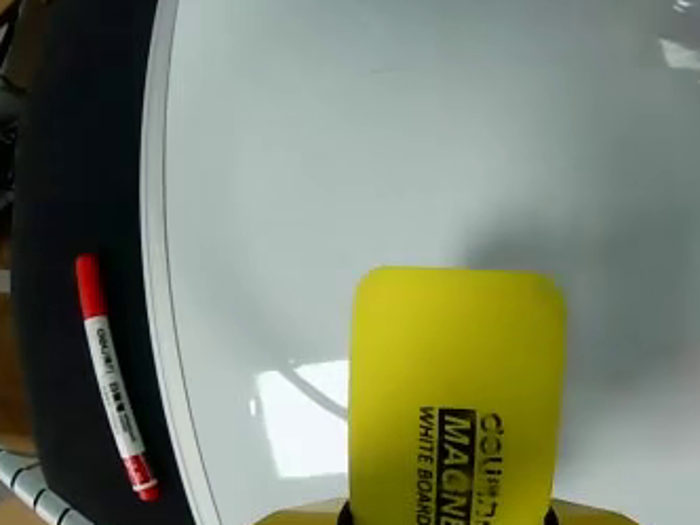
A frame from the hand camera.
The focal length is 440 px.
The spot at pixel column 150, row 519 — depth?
22.1 centimetres
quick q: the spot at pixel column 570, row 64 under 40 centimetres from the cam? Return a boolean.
true
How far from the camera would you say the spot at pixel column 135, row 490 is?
21.0 centimetres
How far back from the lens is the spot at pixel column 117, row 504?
22.9 centimetres
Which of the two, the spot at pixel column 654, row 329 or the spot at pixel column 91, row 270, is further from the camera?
the spot at pixel column 91, row 270
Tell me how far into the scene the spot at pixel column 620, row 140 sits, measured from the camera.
16.9 centimetres
